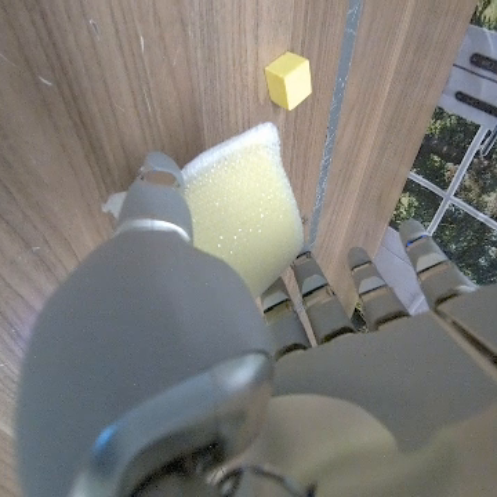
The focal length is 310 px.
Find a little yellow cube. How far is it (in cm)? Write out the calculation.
Location: (290, 78)
Opposite edges: (266, 85), (311, 76)
Apparent size = sqrt((311 - 266)^2 + (85 - 76)^2) = 46 px
Physical size ≈ 3.5 cm
Depth = focal length * physical size / apparent size = 310 * 3.5 / 46 = 23.6 cm
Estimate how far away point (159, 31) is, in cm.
17.7
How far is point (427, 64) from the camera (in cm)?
40.3
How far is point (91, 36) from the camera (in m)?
0.157
